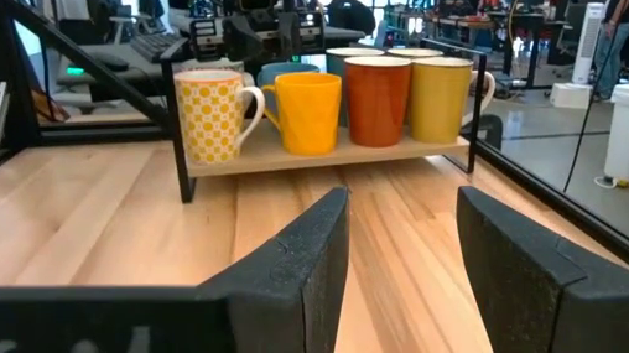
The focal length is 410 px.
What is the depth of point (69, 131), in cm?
67.2
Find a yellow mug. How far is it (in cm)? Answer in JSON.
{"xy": [307, 92], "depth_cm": 50.3}
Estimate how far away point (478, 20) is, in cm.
484.9
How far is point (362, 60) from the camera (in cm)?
57.5
